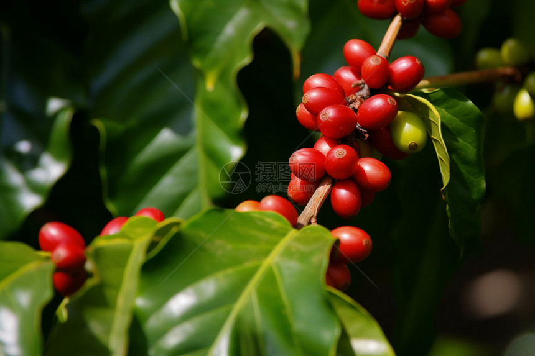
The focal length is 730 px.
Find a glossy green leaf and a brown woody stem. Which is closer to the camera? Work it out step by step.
Glossy green leaf: at (461, 161), depth ≈ 27.8 cm
Brown woody stem: at (469, 77), depth ≈ 33.2 cm
Comparison: 27.8 < 33.2
Closer: glossy green leaf
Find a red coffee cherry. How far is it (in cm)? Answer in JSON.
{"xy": [58, 235], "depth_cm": 24.4}
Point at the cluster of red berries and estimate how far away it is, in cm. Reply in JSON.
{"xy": [348, 127], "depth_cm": 24.9}
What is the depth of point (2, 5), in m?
0.394
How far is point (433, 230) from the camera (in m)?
0.399
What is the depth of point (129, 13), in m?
0.382
